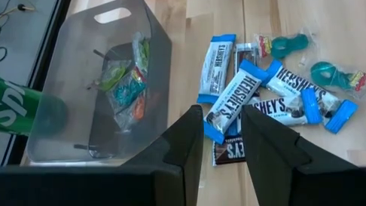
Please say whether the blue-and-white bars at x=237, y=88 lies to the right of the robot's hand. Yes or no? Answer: Yes
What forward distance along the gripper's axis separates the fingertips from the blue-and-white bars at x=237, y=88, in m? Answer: Roughly 0.15 m.
